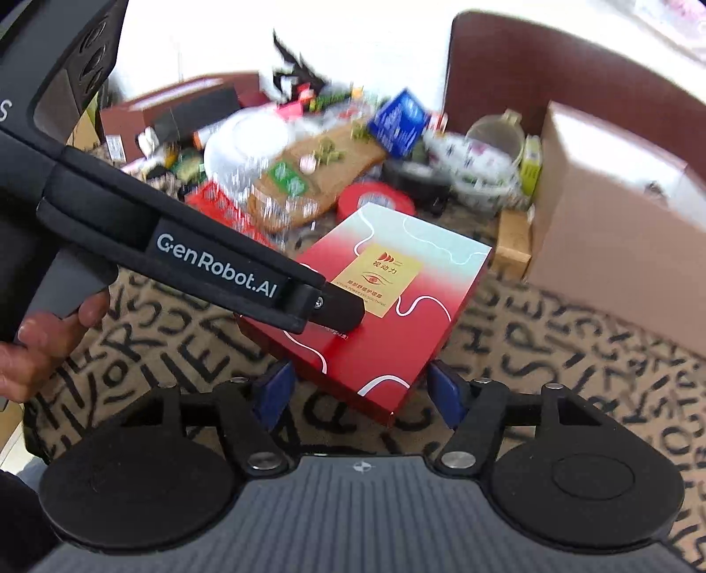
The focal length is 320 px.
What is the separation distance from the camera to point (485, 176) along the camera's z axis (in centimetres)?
31.0

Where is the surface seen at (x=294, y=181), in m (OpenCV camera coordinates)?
(-0.065, -0.101, 0.305)

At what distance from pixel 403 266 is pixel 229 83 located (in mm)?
551

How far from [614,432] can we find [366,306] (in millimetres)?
115

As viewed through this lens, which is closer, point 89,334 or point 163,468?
point 163,468

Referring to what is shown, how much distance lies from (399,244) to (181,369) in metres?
0.16

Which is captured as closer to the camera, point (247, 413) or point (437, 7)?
point (247, 413)

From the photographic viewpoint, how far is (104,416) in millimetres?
154

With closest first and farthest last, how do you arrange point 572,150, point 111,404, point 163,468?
point 163,468 < point 111,404 < point 572,150

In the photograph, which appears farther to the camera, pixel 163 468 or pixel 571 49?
pixel 571 49

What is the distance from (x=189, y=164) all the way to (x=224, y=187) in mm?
106

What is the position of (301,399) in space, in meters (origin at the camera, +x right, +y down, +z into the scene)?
(-0.035, 0.066, 0.181)

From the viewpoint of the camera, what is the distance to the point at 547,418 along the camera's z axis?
0.07 meters

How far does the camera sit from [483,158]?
0.32 metres

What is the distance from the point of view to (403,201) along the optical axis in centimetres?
31.9

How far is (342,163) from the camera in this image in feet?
1.09

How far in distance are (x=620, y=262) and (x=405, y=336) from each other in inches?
7.84

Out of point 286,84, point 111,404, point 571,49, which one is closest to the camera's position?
point 111,404

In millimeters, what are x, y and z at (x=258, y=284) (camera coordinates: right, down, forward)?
(-36, 0, 111)

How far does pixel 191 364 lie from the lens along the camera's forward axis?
0.19 m

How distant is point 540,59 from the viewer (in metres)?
0.34

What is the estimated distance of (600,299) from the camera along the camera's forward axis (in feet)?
0.75

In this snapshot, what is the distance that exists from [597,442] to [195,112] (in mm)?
470
